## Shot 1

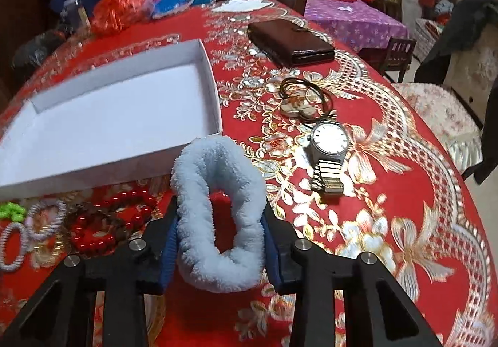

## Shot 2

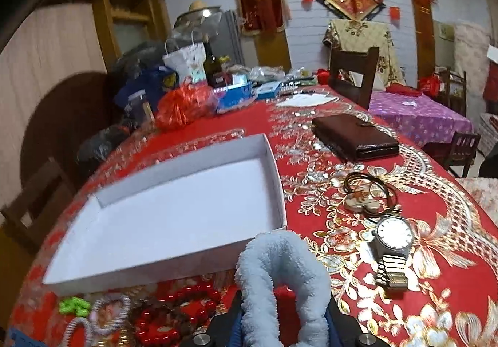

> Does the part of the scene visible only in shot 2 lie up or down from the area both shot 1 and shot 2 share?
up
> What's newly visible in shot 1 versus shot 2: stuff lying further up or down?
down
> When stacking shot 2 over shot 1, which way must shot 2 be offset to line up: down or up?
up
